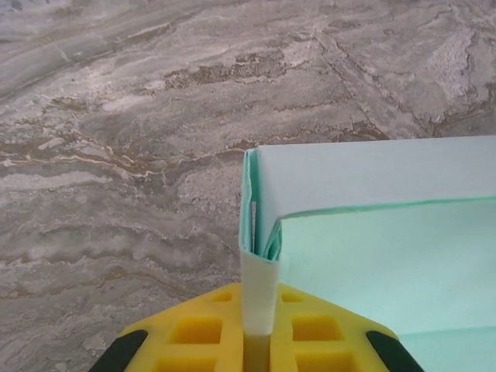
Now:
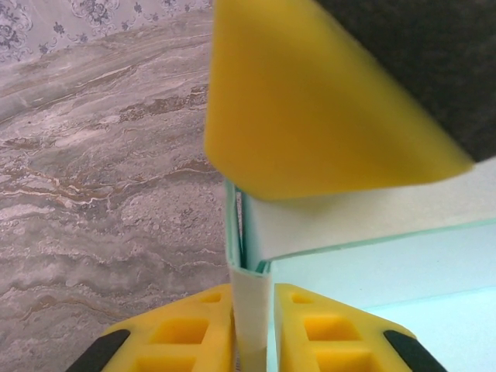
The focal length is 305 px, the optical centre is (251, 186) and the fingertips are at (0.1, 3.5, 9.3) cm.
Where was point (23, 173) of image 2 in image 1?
[75, 138]
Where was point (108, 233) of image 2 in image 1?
[167, 210]
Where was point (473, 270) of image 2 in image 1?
out of view
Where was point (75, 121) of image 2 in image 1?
[120, 83]
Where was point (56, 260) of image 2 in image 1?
[120, 232]
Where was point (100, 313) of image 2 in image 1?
[168, 287]
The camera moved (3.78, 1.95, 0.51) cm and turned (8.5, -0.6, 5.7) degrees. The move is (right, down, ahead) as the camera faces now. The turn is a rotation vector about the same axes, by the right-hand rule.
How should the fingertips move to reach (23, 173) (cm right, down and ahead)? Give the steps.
Match in image 1: (75, 138)
Lens distortion: small
With the camera's turn undone = (75, 138) rotated by (-8.5, 0.6, -5.7) degrees = (79, 201)
Parallax in x = 79 - 23 = 56 px
Pixels from centre = 79 - 251 = -172 px
Depth = (focal length * move right - pixels from centre * move ahead) / parallax = (305 * 3.78 - (-172) * 0.51) / 56 = (1152.9 - (-87.72)) / 56 = 1240.62 / 56 = 22.2 cm
Right of the camera: about -16.9 cm
Down from the camera: about -0.9 cm
Offset = (right, down, depth) - fingertips = (-16.9, -0.9, 22.2) - (0.1, 3.5, 9.3) = (-17.0, -4.4, 12.9) cm
Between the fingers? no
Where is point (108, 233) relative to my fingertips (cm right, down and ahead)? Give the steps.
Match in image 1: (167, 210)
Lens distortion: small
With the camera's turn undone = (167, 210) rotated by (-8.5, 0.6, -5.7) degrees = (174, 265)
Parallax in x = 174 - 108 = 66 px
Pixels from centre = 174 - 251 = -77 px
Depth = (focal length * move right - pixels from centre * move ahead) / parallax = (305 * 3.78 - (-77) * 0.51) / 66 = (1152.9 - (-39.27)) / 66 = 1192.17 / 66 = 18.1 cm
Right of the camera = (x - centre x) * depth / focal length = (108 - 251) * 18.1 / 305 = -8.5 cm
Down from the camera = (y - centre y) * depth / focal length = (233 - 186) * 18.1 / 305 = 2.8 cm
Offset = (right, down, depth) - fingertips = (-8.5, 2.8, 18.1) - (0.1, 3.5, 9.3) = (-8.6, -0.7, 8.8) cm
Between the fingers? no
